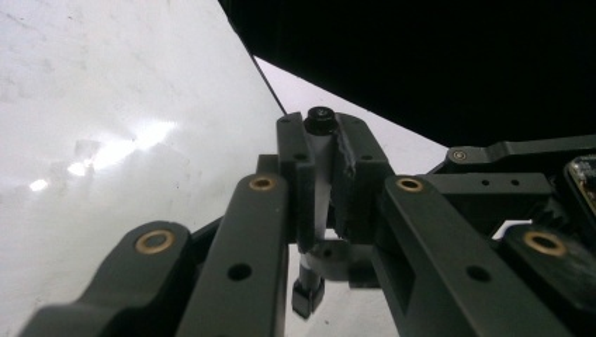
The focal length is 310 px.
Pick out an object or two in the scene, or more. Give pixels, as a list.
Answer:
- marker (319, 176)

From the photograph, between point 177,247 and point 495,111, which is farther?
point 495,111

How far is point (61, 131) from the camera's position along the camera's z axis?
0.155 metres

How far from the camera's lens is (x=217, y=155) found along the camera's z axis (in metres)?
0.214

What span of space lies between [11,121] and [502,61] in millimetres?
505

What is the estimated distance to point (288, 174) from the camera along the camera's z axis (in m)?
0.086

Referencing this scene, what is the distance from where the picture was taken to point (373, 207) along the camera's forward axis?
9.0 centimetres

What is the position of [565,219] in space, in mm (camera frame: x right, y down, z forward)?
(95, 18, 107)

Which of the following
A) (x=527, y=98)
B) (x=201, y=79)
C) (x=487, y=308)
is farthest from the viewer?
(x=527, y=98)

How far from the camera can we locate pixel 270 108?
0.262 meters

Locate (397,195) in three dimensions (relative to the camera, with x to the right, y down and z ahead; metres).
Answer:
(0.024, 0.007, 0.075)

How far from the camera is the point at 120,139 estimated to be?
17.3 centimetres

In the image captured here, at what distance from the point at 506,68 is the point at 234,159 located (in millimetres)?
403

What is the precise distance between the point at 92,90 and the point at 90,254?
0.089 m

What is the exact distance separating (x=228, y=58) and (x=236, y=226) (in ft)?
0.691

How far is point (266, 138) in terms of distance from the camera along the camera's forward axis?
0.820 ft

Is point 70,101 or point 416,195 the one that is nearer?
point 416,195

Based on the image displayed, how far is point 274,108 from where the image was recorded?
26.6 centimetres
